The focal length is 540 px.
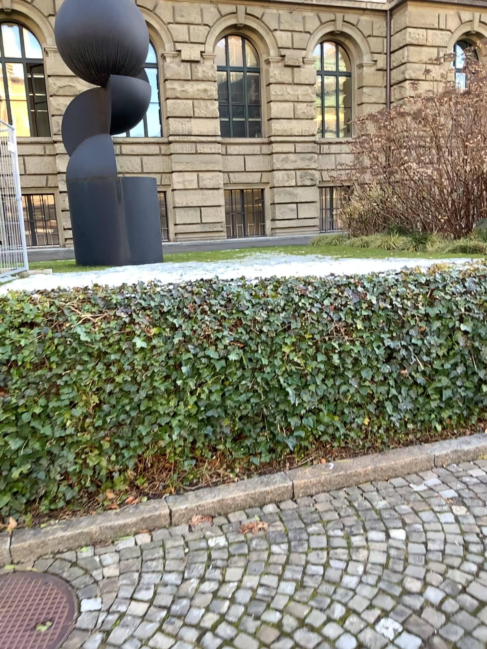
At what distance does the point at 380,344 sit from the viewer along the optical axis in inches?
143

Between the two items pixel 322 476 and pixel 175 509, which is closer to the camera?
pixel 175 509

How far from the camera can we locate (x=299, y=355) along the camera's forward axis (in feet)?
11.2

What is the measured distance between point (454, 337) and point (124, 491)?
2433mm

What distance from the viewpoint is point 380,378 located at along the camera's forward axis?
3.61 meters

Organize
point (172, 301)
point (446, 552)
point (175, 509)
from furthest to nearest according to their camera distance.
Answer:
point (172, 301)
point (175, 509)
point (446, 552)

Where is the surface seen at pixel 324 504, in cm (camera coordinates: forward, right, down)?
(306, 47, 106)

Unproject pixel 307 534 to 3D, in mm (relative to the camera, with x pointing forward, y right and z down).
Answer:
(2779, 333, 1125)

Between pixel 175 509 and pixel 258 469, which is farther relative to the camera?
pixel 258 469

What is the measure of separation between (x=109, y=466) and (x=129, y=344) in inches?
27.7

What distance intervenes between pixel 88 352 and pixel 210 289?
0.91 meters

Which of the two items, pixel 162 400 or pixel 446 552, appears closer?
pixel 446 552

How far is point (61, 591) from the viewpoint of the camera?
2467 millimetres

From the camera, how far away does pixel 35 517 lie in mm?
2926

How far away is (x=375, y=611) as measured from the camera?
2244 mm

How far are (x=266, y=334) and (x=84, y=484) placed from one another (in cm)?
137

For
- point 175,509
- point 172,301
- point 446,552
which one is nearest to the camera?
point 446,552

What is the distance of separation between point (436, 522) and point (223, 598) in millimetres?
1215

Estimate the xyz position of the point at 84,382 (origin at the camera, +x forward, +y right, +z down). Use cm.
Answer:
(296, -87, 36)

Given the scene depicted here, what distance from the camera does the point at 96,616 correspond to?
229cm

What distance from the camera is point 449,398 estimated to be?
12.3ft

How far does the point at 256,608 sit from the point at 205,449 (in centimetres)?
109

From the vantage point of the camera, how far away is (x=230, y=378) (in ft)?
10.7
